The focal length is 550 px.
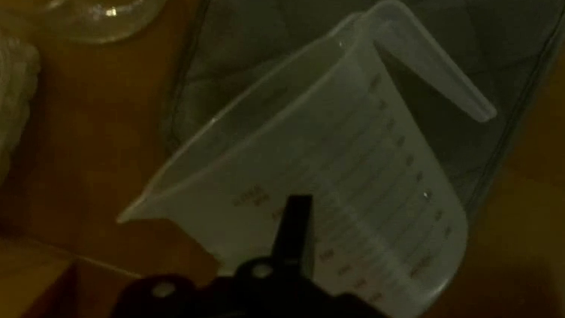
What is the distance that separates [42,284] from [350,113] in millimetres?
223

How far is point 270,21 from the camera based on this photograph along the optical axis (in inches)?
12.86

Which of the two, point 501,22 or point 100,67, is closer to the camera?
point 501,22

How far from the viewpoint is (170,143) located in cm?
34.6

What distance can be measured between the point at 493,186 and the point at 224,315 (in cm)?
27.2

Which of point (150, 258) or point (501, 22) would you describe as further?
point (150, 258)

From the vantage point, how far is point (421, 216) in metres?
0.239

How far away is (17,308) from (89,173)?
0.277ft

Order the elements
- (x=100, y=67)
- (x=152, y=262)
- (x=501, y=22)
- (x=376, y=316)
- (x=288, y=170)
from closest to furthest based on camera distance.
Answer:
(x=376, y=316)
(x=288, y=170)
(x=501, y=22)
(x=100, y=67)
(x=152, y=262)

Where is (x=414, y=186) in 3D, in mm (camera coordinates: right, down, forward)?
(58, 12, 237)

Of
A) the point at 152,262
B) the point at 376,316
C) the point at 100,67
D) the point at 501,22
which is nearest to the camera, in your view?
the point at 376,316

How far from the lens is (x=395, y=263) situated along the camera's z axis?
0.236 meters

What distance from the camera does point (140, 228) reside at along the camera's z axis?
0.363m

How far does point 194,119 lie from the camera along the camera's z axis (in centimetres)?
34.2

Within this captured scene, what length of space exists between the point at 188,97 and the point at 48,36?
0.086 m

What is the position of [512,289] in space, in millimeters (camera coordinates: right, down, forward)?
(156, 88, 359)

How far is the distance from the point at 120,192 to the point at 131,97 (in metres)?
0.060

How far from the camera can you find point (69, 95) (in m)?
0.347

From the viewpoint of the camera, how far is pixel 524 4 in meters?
0.309

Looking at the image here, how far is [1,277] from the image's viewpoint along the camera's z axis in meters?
0.334

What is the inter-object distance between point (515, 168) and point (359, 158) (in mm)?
167

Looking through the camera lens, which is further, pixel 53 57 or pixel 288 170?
pixel 53 57

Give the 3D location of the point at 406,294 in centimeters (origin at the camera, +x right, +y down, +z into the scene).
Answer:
(5.5, 6.0, 24.0)
